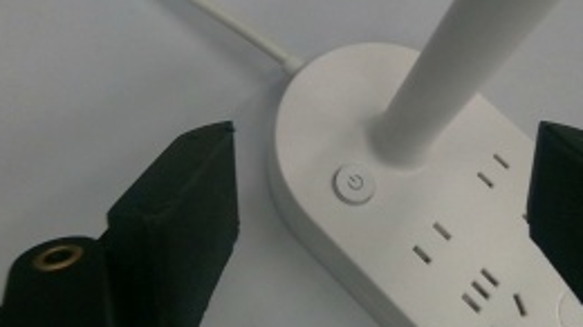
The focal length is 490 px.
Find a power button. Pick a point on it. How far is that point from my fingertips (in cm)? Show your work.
Where the fingertips would meet: pixel (382, 155), depth ≈ 11.4 cm
Power button: pixel (355, 184), depth ≈ 18.5 cm
Forward = object depth - fingertip depth = 18.5 - 11.4 = 7.1 cm
Right of the fingertips ≈ -0.4 cm
Down from the fingertips ≈ 1.6 cm
Distance = √(forward² + right² + down²) = √(7.1² + (-0.4)² + 1.6²) = 7.3 cm
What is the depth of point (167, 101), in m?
0.219
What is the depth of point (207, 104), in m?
0.223
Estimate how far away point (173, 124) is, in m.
0.215
